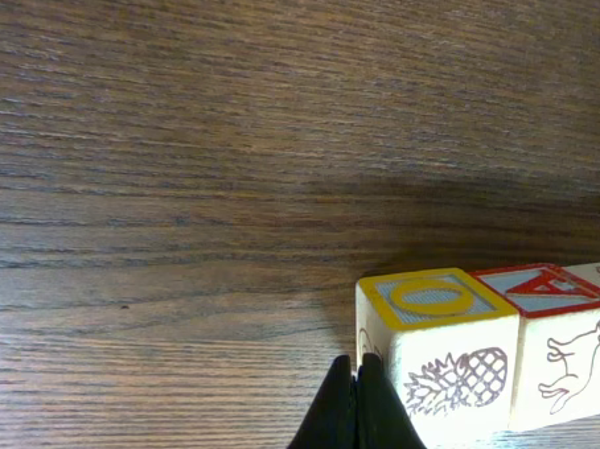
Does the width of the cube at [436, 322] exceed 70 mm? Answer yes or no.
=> no
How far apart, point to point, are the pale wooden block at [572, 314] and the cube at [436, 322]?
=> Looks like 33 mm.
